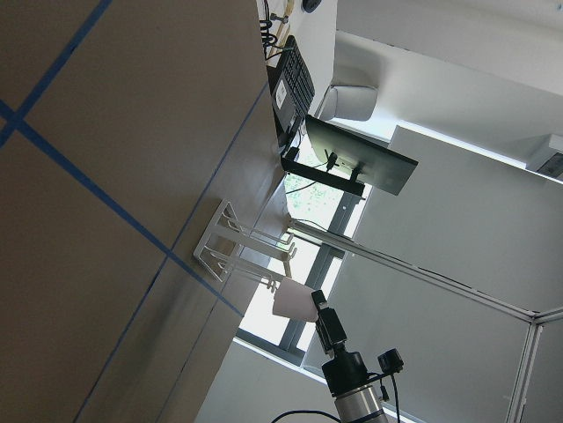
Operator: What is the depth value of the point at (504, 19)?
Robot: Approx. 219.2 cm.
Operator: Say the depth of the point at (249, 219).
Robot: Approx. 106.8 cm.
Operator: The point at (192, 23) is how far from the camera?
Robot: Approx. 52.2 cm.
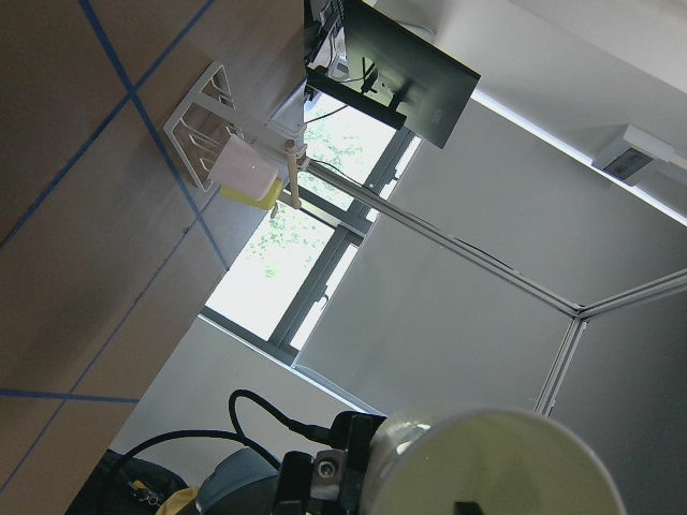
Operator: What is the depth value of the point at (33, 427)?
Robot: Approx. 81.1 cm.
Operator: Say the depth of the point at (12, 429).
Robot: Approx. 75.2 cm.
Operator: The point at (287, 294) is how far from the camera?
Robot: Approx. 280.2 cm.
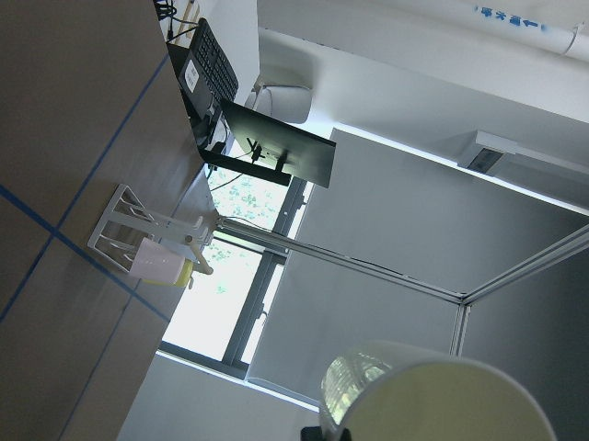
Operator: What is the depth value of the point at (478, 166)?
Robot: Approx. 269.2 cm.
Operator: Say the depth of the point at (21, 107).
Robot: Approx. 51.8 cm.
Operator: The point at (99, 328) is how far from the camera?
Robot: Approx. 92.0 cm.
